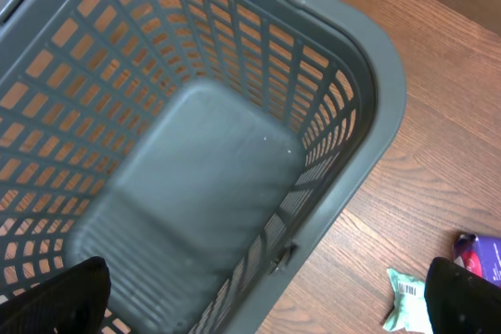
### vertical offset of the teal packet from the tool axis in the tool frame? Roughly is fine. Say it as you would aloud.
down: thirty centimetres

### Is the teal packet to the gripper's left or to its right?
right

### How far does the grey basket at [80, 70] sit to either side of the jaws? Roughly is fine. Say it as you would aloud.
left: eighteen centimetres

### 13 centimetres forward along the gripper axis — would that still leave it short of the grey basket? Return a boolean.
true

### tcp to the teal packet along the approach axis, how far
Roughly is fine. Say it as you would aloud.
twenty-two centimetres

